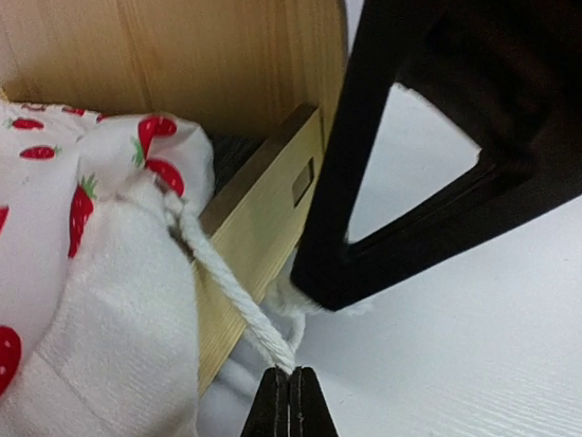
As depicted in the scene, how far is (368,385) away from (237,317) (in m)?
0.079

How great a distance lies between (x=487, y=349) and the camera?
16.0cm

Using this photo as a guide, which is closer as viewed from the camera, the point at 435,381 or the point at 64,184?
the point at 64,184

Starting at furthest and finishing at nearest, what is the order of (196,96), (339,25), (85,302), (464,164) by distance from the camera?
(464,164) → (196,96) → (339,25) → (85,302)

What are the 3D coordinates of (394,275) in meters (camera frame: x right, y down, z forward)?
(0.025, 0.014, 0.084)

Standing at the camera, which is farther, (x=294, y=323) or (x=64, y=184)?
(x=294, y=323)

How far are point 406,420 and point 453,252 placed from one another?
108 millimetres

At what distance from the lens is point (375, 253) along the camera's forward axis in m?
0.084

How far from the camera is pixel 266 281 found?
0.139 m

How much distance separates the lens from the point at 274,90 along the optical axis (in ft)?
0.501

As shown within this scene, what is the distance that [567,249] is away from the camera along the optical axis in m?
0.195

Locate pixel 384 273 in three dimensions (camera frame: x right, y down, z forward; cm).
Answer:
(2.3, 1.3, 8.5)

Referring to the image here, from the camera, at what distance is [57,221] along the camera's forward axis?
0.073 metres

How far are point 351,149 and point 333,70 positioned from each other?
0.073m

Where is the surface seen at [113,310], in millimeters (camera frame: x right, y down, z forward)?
(-39, 21, 72)

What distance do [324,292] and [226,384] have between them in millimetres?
106

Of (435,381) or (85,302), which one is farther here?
(435,381)

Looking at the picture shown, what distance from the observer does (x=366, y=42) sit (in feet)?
0.210

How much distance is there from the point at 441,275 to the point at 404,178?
0.092 meters

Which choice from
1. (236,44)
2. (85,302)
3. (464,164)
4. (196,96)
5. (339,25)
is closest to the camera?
(85,302)

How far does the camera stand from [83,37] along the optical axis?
17.3cm

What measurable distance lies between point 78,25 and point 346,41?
160 mm

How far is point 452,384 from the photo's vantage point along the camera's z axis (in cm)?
15.1
